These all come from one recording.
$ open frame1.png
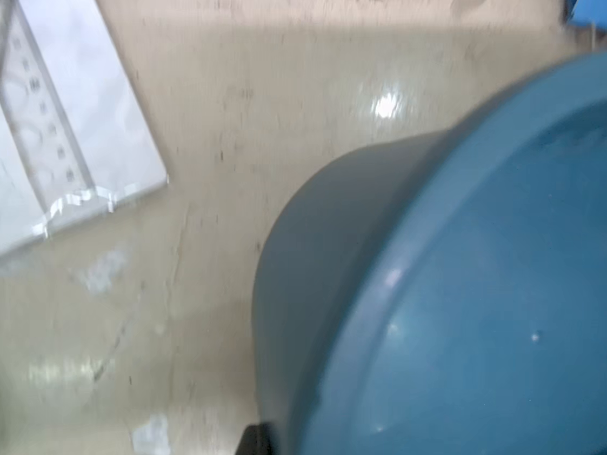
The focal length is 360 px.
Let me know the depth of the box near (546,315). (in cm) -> Depth: 14.6 cm.
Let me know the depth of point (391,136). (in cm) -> Close to 19.8 cm.
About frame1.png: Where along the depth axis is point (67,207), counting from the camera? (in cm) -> Roughly 14.5 cm.
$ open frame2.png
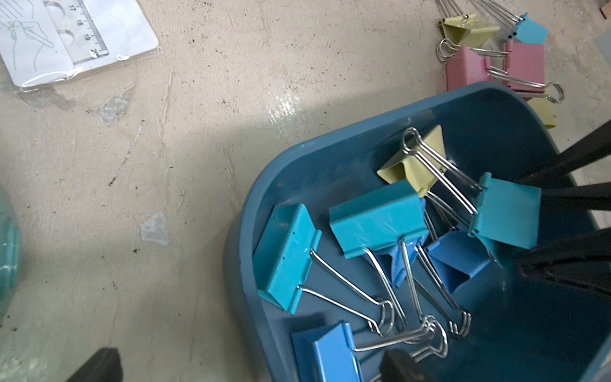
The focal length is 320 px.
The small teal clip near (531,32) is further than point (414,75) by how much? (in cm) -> 7.9 cm.
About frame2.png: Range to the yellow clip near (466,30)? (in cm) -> That's 33.4 cm.
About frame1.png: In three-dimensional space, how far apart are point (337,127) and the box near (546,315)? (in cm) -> Roughly 12.2 cm.
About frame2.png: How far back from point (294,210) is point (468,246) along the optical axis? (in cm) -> Point (468,246) is 5.3 cm farther back.
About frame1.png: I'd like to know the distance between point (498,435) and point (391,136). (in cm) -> I'd say 13.9 cm.
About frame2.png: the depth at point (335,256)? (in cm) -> Estimated at 20.9 cm.
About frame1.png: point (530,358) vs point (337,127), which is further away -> It would be point (337,127).
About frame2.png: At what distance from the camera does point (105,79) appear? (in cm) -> 16.1 cm, roughly.
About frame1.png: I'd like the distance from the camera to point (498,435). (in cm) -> 14.6 cm, roughly.
